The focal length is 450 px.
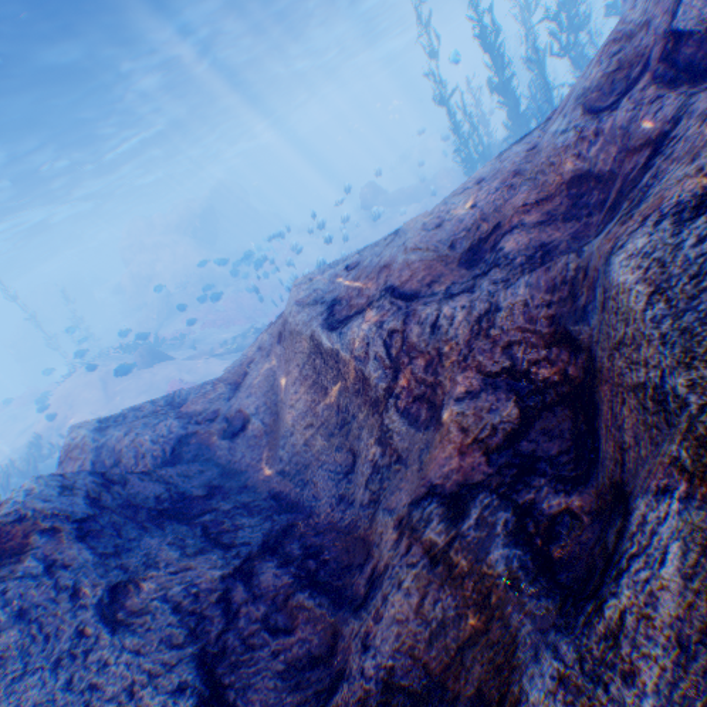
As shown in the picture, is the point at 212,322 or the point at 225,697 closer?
the point at 225,697

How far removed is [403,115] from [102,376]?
6376cm

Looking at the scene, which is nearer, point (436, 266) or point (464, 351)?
point (464, 351)

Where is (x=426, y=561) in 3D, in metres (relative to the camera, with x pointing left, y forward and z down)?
(-0.44, 2.78, 1.28)

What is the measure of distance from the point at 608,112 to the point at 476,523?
3350 mm

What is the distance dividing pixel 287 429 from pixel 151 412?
303cm

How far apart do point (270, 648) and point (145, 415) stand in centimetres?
444

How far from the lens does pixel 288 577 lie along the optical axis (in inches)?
136

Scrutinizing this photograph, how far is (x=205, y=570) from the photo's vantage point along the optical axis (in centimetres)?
353

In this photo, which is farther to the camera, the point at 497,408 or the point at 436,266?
the point at 436,266

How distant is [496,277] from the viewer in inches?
141

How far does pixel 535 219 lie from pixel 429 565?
286cm

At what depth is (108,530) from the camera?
3823mm

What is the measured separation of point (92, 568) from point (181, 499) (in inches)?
41.0

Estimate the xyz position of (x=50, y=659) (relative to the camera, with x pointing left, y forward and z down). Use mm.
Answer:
(2079, 2968, 2098)

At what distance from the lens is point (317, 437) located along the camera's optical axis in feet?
14.7

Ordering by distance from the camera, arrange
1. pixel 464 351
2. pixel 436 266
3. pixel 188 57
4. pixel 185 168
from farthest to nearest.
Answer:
pixel 185 168 > pixel 188 57 > pixel 436 266 > pixel 464 351

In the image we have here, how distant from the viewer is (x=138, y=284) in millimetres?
35649

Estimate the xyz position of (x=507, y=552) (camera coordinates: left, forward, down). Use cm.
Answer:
(-85, 254, 112)

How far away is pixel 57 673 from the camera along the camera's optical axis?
9.49ft

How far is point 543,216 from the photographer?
388cm

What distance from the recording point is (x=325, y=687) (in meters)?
2.77

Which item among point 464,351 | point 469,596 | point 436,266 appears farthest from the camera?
point 436,266
